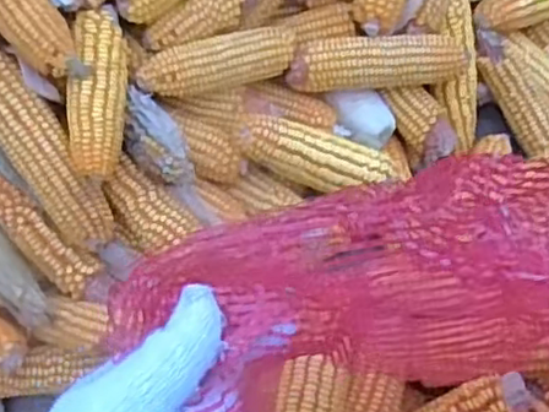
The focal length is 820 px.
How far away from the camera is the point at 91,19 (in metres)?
0.653

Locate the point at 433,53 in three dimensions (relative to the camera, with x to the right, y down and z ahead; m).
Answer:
(0.138, -0.132, 0.726)

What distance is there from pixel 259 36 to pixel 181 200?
0.506 feet

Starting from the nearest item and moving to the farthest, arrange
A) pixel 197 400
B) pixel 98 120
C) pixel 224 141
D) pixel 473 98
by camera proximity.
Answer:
pixel 197 400 → pixel 98 120 → pixel 224 141 → pixel 473 98

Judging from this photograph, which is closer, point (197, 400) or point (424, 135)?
point (197, 400)

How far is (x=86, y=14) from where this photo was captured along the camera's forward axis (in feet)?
2.144

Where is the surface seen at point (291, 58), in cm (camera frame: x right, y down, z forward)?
(1.4, -12.8, 72.3)

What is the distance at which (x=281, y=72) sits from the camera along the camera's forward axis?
2.396 feet

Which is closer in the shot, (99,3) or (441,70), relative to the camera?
(99,3)

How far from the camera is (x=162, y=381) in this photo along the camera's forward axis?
0.286 meters

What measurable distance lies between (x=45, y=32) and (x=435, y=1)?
34.1 centimetres

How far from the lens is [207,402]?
0.999ft

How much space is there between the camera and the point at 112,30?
0.656m

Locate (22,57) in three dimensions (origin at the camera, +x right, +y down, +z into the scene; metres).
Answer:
(-0.194, -0.114, 0.634)

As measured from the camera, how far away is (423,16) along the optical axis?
743mm

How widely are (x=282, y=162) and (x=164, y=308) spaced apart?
15.46 inches

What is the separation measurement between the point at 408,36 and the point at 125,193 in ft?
0.914

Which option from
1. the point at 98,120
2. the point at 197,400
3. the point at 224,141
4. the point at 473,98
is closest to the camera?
the point at 197,400

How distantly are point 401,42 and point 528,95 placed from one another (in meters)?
0.154

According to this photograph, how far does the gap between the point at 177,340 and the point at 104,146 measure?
1.211ft

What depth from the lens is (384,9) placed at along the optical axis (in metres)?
0.719

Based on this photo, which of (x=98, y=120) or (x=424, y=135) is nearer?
(x=98, y=120)

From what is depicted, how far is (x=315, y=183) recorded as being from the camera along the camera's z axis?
71.1 cm
